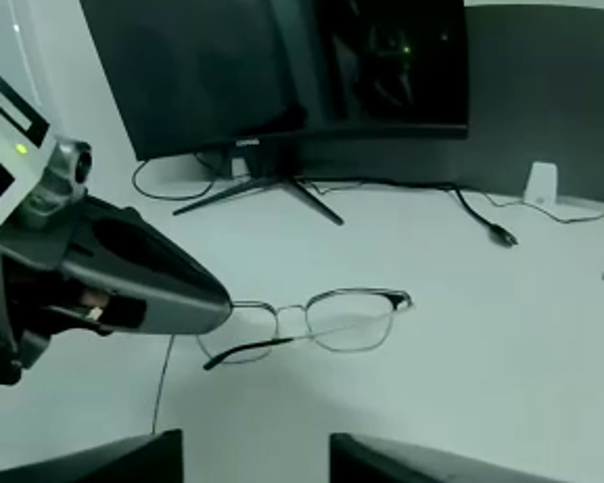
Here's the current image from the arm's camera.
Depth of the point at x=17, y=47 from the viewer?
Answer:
Looks like 533 millimetres.
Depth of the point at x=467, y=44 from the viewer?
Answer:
Looks like 311 millimetres.
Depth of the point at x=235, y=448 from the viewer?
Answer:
Looks like 165 millimetres.
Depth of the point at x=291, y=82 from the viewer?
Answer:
Looks like 413 millimetres.
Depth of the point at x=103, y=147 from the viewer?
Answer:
Looks like 755 millimetres.
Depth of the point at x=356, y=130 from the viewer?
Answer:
Looks like 413 millimetres.
